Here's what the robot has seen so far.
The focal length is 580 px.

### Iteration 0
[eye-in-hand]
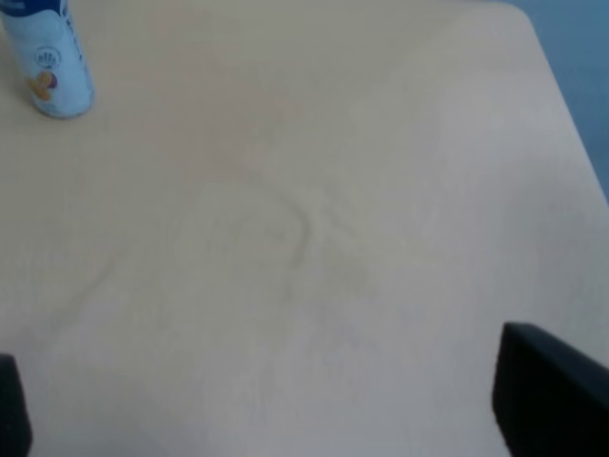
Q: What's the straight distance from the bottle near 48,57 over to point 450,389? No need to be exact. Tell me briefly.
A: The distance from the bottle near 48,57 to point 450,389 is 382 millimetres.
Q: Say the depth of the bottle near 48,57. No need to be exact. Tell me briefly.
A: The z-distance from the camera to the bottle near 48,57 is 450 millimetres.

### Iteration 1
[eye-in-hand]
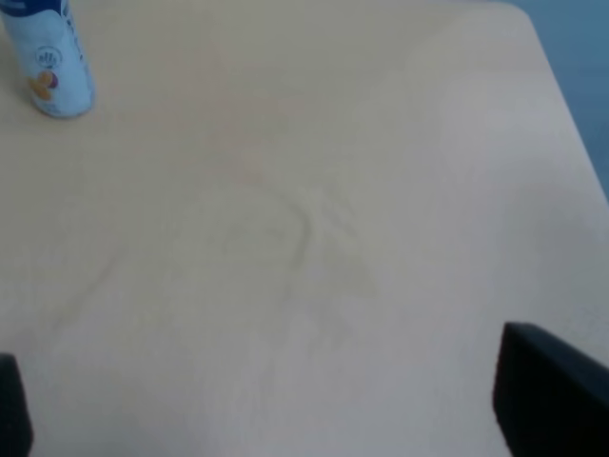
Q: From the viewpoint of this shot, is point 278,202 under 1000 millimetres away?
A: yes
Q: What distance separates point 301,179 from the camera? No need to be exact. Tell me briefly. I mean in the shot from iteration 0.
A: Point 301,179 has a depth from the camera of 479 millimetres.
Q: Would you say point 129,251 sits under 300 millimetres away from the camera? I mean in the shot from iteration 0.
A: no
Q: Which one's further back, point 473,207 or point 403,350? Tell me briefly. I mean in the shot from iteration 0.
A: Of point 473,207 and point 403,350, the one with the larger depth is point 473,207.
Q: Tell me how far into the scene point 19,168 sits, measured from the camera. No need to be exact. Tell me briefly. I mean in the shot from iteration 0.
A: The estimated depth of point 19,168 from the camera is 466 millimetres.
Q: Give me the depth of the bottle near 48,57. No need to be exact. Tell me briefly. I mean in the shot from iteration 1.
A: The bottle near 48,57 has a depth from the camera of 450 millimetres.
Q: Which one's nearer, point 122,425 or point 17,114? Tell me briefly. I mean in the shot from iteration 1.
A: Depth-wise, of point 122,425 and point 17,114, the nearer is point 122,425.
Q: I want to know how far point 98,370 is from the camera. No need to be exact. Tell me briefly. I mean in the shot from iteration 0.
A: Seen from the camera, point 98,370 lies at a depth of 376 millimetres.
